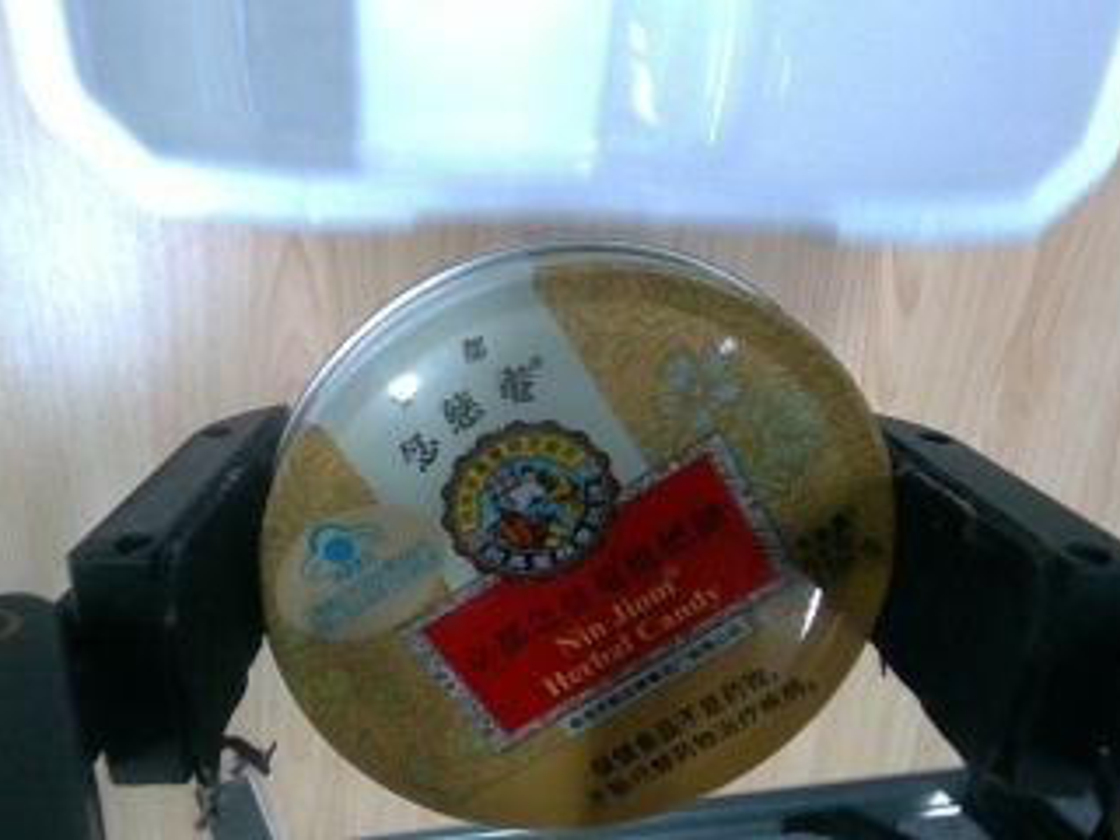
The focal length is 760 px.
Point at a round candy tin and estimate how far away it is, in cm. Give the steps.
Position in the image: (575, 540)
Edge pixels: (267, 533), (890, 533)
Size in pixels = 890 - 267 = 623 px
Real size ≈ 6.4 cm
Distance = focal length * real size / size in pixels = 760 * 6.4 / 623 = 7.8 cm
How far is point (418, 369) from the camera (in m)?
0.071
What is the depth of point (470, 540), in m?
0.076
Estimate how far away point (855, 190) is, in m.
0.266
